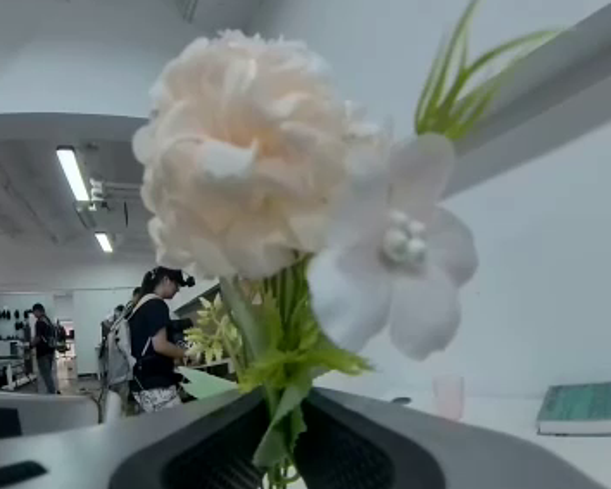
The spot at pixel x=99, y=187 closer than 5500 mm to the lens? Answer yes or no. yes
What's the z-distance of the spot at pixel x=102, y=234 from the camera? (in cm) 430.6 cm or so.
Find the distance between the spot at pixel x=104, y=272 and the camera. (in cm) Estimated at 492.6 cm.
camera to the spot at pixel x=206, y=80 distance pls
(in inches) Approximately 2.8 in.
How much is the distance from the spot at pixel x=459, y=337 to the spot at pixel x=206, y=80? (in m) Looks like 0.829 m.
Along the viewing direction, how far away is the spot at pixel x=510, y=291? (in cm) That's 56.7 cm.
